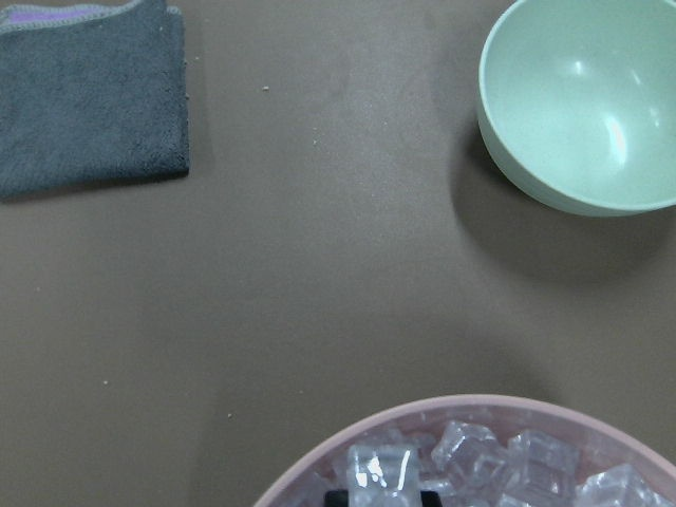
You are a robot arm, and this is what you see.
1. Does the point at 355,444 or the point at 183,318 sit farther from the camera?
1. the point at 183,318
2. the point at 355,444
1
2. Compute the depth of the point at 202,259 in camera coordinates.
1. 28.3 centimeters
2. 61.3 centimeters
1
3. I'd like the distance from the camera to the point at 618,195.
1. 14.1 centimeters
2. 27.2 centimeters
2
4. Depth comparison between the point at 476,421 and the point at 518,316: which is farther?
1. the point at 518,316
2. the point at 476,421
1
5. distance from camera to the point at 332,388?
1. 43.9 centimeters
2. 26.3 centimeters
2
6. Can you measure the point at 355,444 to the point at 476,421?
1. 6.8 centimeters
2. 2.2 centimeters
3. 3.2 centimeters
4. 4.7 centimeters
4
